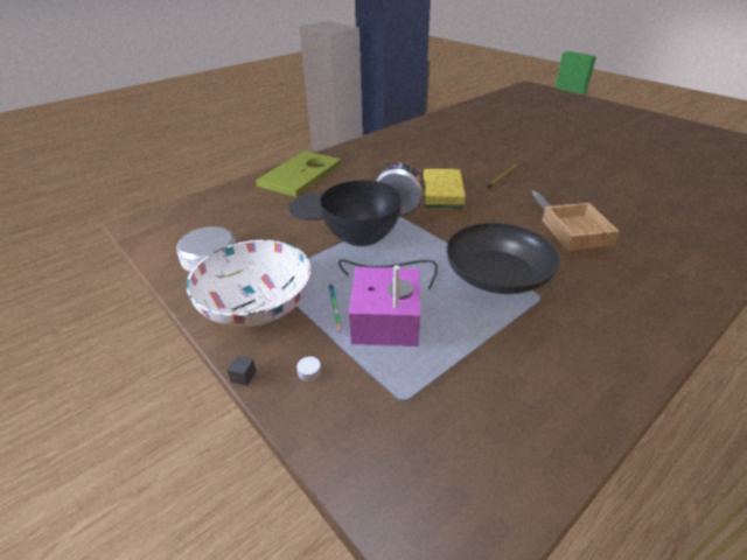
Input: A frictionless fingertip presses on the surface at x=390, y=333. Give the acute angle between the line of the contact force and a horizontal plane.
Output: 0°.
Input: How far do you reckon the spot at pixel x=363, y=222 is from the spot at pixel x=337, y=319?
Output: 16 centimeters.
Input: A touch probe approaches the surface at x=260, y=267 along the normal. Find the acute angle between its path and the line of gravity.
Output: 40°.
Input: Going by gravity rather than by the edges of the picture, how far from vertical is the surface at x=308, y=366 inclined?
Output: 89°.
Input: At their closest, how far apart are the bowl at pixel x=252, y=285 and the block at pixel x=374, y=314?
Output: 6 centimeters.
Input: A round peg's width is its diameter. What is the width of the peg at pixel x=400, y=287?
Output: 3 centimeters.
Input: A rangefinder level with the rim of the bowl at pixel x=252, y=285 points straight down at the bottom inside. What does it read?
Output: 5 centimeters.
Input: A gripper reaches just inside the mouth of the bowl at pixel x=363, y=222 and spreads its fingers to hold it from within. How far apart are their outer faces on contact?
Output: 12 centimeters.
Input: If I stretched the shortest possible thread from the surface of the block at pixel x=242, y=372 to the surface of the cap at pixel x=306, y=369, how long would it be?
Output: 5 centimeters.
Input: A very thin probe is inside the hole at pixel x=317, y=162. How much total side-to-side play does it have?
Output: 5 centimeters.
